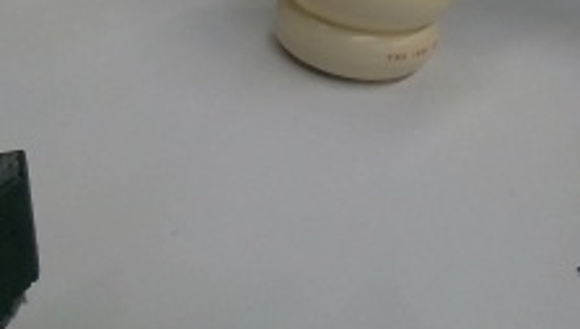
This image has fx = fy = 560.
Depth-wise, the surface at x=563, y=273 or the surface at x=477, y=112: which comes first?

surface at x=563, y=273

Taking depth into account, what's the distance between the surface at x=125, y=187 and the surface at x=563, y=273? Report lengths in inches. Just the number.

7.3

Distance from camera to the surface at x=511, y=112 minus distance to the surface at x=159, y=125: what is it? Report lengths in inches. Just the number.

2.5

Which of the surface at x=125, y=187 and the surface at x=425, y=143 is at the front, depth-wise?

surface at x=125, y=187

Is the surface at x=143, y=125 less than 20 inches from the camera?

yes

